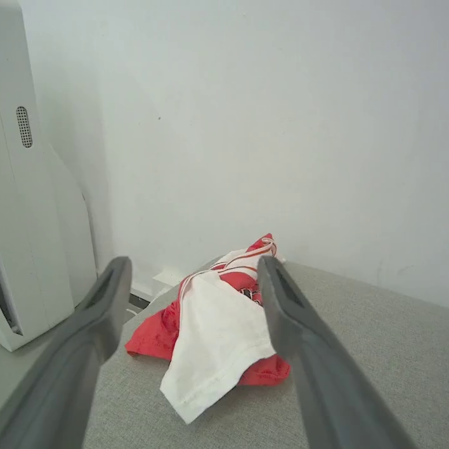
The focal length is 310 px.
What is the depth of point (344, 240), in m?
0.590
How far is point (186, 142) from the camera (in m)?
0.709
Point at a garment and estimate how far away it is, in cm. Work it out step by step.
Pixel: (206, 333)
Edge pixels: (190, 275), (243, 384)
Size in pixels = √((243 - 190)² + (384 - 275)²) = 121 px
Real size ≈ 12.3 cm
Depth = focal length × real size / size in pixels = 310 × 12.3 / 121 = 31.5 cm
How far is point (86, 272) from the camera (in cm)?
100.5
